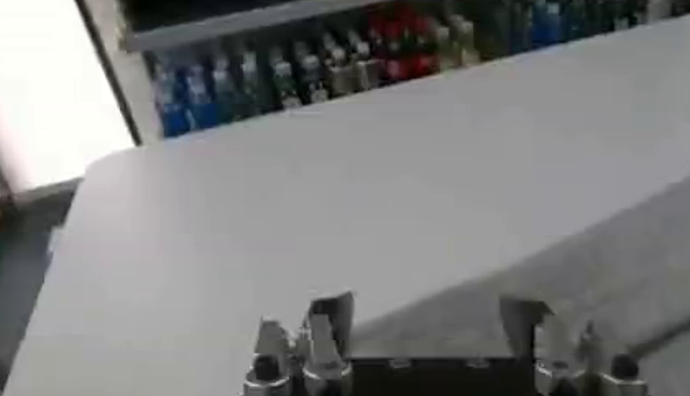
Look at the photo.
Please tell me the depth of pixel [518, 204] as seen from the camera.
0.42 meters, roughly.

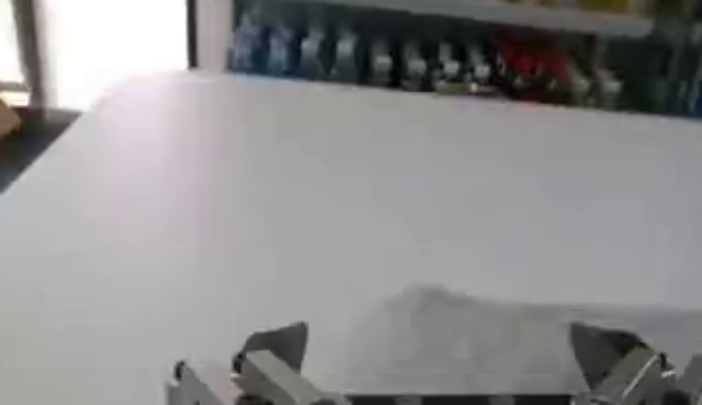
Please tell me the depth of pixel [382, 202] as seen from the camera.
0.41 meters, roughly.

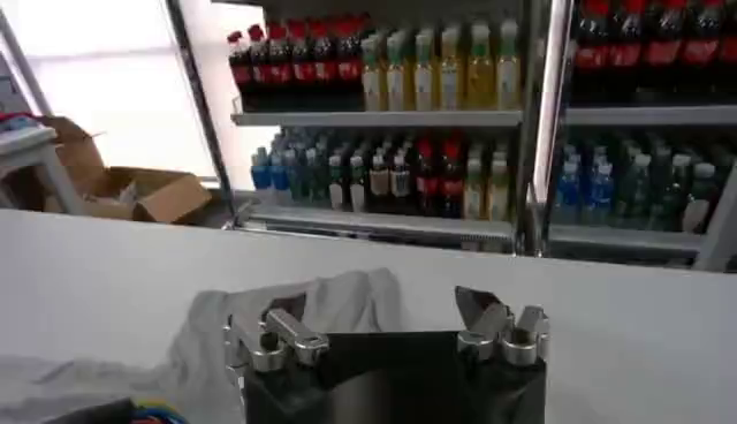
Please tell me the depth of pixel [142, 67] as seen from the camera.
2.05 meters, roughly.

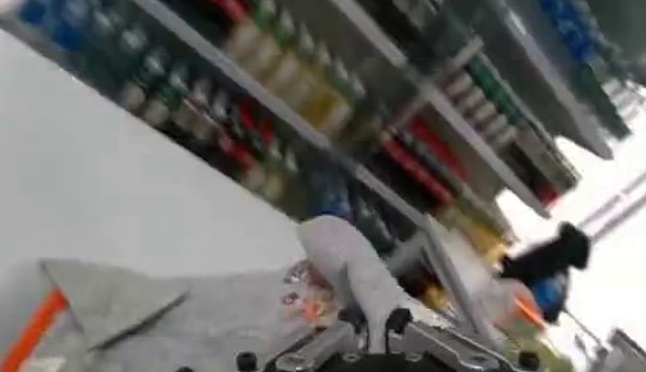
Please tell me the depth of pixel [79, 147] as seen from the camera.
0.43 meters, roughly.

